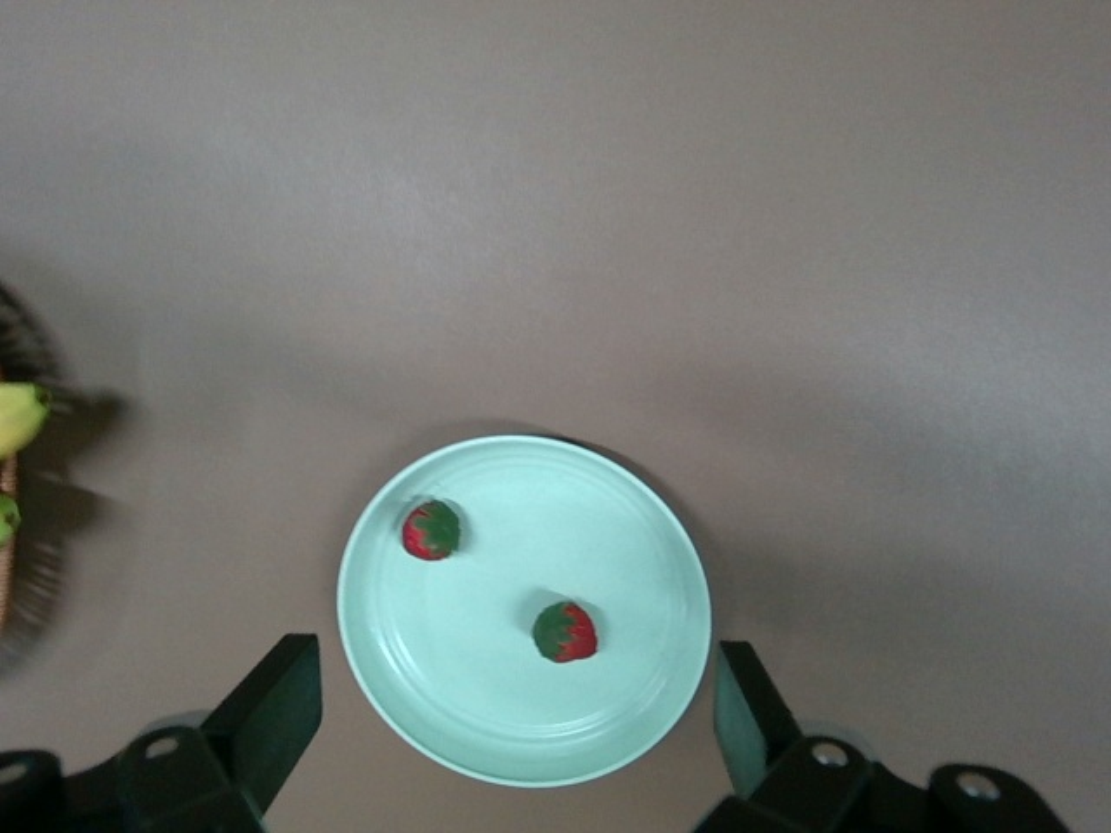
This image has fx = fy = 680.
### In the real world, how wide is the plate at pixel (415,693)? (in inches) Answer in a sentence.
The real width of the plate at pixel (415,693) is roughly 7.8 in.

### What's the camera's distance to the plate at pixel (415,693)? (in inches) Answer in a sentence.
The plate at pixel (415,693) appears at a camera distance of 15.0 in.

